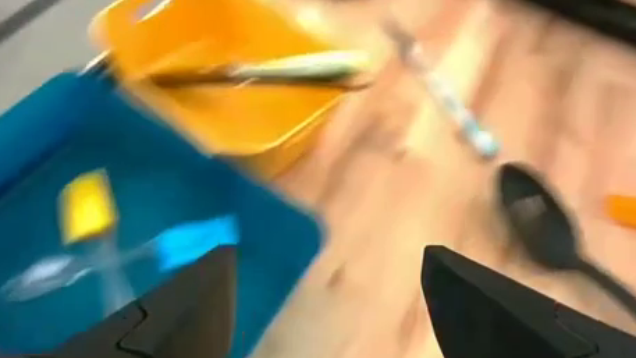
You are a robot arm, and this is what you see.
Prompt: which is nearer, the surface at (x=116, y=209) or the surface at (x=134, y=307)
Response: The surface at (x=134, y=307).

Prompt: which is nearer, the surface at (x=497, y=35) or the surface at (x=407, y=289)
Response: The surface at (x=407, y=289).

Prompt: which is nearer, the surface at (x=238, y=183) or the surface at (x=510, y=255)
Response: The surface at (x=238, y=183).

